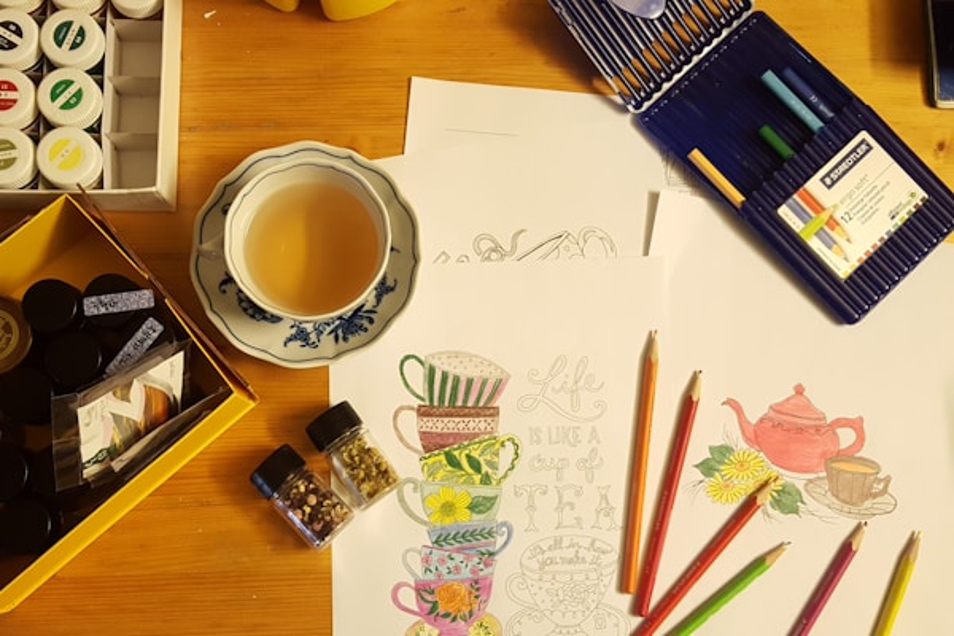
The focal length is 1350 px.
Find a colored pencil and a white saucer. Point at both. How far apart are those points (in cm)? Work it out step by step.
Colored pencil: pixel (639, 465), depth: about 87.0 cm
White saucer: pixel (291, 331), depth: about 84.3 cm
Gap across the image: about 23.8 cm
Depth gap = 87.0 - 84.3 = 2.7 cm
Straight-line distance = sqrt(gap across the image^2 + depth gap^2) = sqrt(23.8^2 + 2.7^2) = 24.0 cm
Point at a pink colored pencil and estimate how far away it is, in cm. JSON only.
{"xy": [667, 495], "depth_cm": 87.0}
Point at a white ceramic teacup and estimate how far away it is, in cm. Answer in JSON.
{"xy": [306, 239], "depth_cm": 84.8}
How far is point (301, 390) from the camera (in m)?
0.864
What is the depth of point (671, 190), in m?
0.905
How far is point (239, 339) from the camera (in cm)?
83.5
